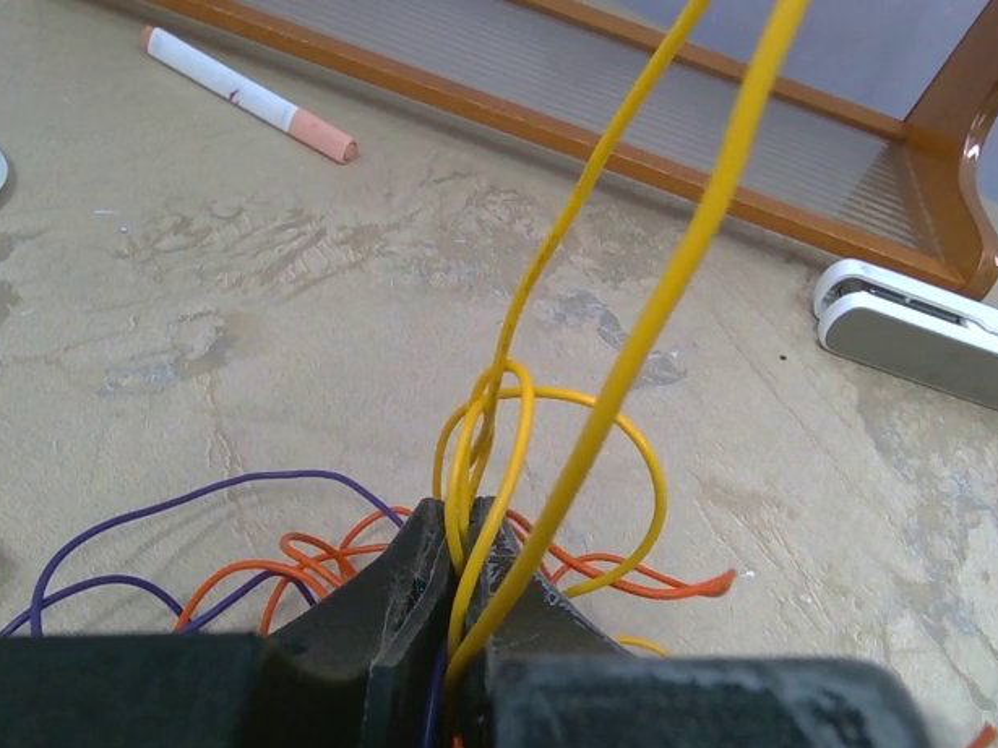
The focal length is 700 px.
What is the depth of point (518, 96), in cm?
38.2
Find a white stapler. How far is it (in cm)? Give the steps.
Pixel: (898, 325)
Endpoints: (922, 384), (954, 293)
Size in pixels = sqrt((954 - 922)**2 + (384 - 293)**2) = 96 px
Physical size ~ 4.3 cm
Depth = focal length * physical size / size in pixels = 700 * 4.3 / 96 = 31.4 cm
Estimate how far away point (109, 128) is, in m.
0.287
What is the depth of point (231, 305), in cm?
23.8
